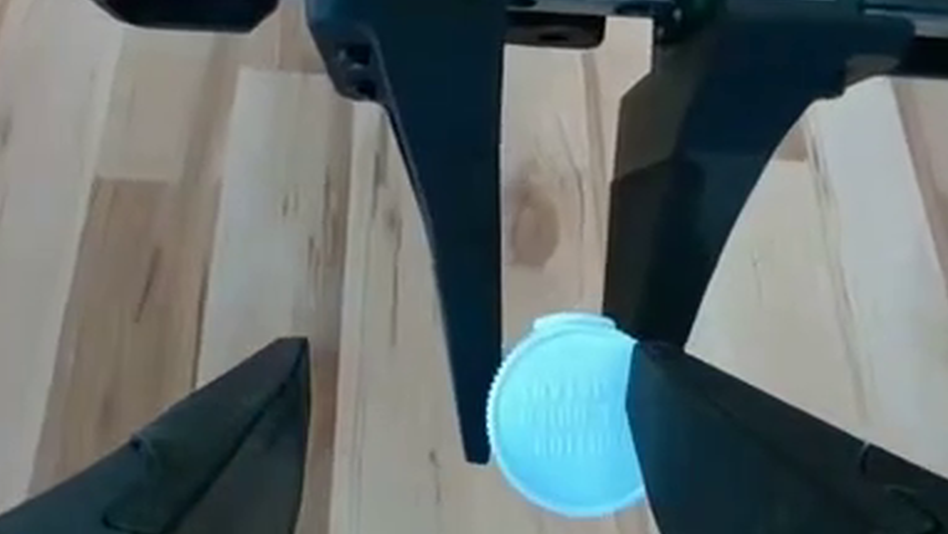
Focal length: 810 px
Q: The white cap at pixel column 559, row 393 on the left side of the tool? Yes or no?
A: No.
